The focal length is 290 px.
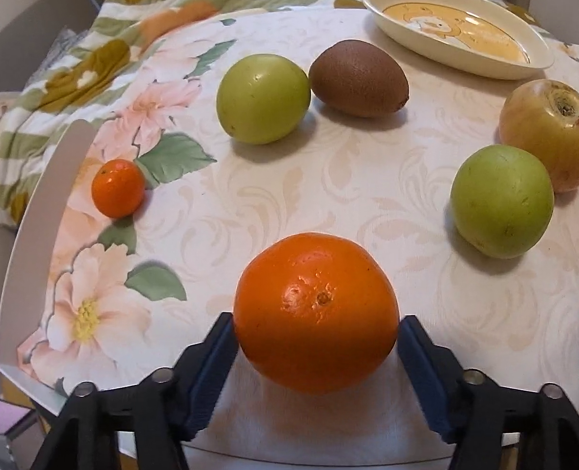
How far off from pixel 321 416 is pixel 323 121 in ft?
0.544

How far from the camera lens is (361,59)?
0.147m

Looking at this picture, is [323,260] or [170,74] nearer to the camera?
[323,260]

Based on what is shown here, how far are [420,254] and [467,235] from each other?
2.6cm

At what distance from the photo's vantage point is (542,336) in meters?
0.100

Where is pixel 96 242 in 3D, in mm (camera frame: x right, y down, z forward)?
(-132, 4, 168)

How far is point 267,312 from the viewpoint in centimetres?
8.8

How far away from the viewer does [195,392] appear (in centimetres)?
7.1

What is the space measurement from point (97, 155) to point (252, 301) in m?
0.205

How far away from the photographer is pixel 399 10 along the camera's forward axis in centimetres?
23.8

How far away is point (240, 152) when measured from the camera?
0.177 meters

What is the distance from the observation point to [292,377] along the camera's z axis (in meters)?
0.087

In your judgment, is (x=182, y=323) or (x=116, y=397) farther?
(x=182, y=323)

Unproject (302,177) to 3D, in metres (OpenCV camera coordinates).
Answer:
(0.007, -0.032, 0.162)

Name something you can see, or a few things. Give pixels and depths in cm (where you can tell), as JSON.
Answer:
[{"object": "kiwi", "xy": [359, 78], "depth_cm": 14.8}, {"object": "large orange", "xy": [316, 310], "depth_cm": 8.4}, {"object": "patterned quilt", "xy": [83, 71]}]

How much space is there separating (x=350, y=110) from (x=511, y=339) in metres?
0.155

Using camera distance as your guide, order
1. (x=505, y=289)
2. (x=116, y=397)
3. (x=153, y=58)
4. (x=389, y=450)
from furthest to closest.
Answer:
(x=153, y=58) → (x=505, y=289) → (x=389, y=450) → (x=116, y=397)

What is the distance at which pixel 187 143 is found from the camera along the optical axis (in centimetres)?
18.9
